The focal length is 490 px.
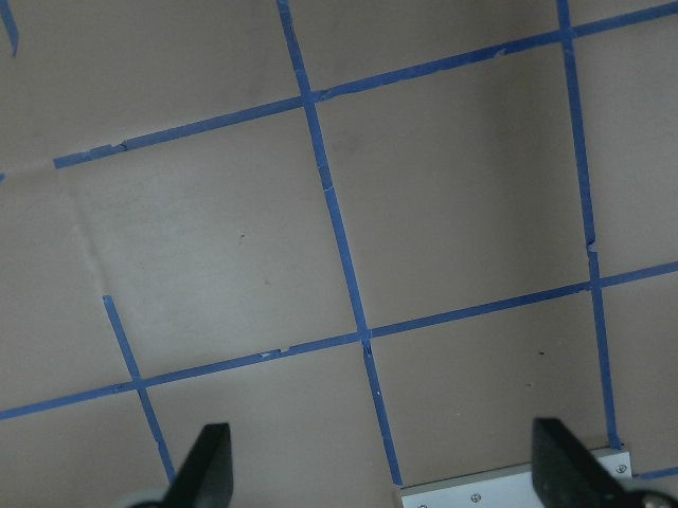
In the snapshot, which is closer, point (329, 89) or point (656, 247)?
point (329, 89)

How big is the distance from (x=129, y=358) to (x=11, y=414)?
156 mm

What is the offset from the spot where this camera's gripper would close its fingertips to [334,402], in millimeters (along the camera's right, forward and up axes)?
(-19, 370, -102)

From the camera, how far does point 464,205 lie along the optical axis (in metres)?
0.48

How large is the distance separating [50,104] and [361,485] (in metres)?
0.51

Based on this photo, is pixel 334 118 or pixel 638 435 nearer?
pixel 334 118

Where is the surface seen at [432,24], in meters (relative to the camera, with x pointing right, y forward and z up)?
(0.081, 0.437, 0.204)

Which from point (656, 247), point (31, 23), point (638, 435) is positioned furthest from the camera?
point (638, 435)

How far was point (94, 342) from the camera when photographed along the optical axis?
51.5 cm

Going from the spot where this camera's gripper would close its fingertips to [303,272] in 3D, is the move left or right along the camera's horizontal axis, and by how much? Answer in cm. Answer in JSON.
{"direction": "left", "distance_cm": 5.0}

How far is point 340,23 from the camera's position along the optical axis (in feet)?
1.44

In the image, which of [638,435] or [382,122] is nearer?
[382,122]

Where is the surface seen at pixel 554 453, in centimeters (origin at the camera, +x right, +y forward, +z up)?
(5.6, 12.9, -5.2)

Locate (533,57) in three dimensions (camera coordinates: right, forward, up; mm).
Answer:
(173, 442, 177)

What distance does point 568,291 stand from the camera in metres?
0.50

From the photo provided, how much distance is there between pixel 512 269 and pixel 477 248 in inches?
1.66

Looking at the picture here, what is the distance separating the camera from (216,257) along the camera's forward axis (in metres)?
0.49

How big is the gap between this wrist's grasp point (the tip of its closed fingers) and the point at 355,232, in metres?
0.33

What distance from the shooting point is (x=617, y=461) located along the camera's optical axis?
1.774 feet

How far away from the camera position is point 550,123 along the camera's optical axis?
456 millimetres

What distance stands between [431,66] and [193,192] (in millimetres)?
252

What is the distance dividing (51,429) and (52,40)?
0.40m

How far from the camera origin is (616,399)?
526 millimetres

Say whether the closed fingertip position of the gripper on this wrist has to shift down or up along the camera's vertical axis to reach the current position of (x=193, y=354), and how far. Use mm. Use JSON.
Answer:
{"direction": "down", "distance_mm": 47}

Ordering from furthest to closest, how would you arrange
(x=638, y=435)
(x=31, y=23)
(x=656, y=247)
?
(x=638, y=435), (x=656, y=247), (x=31, y=23)

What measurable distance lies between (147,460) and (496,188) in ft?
1.56

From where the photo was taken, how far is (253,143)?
1.521 feet
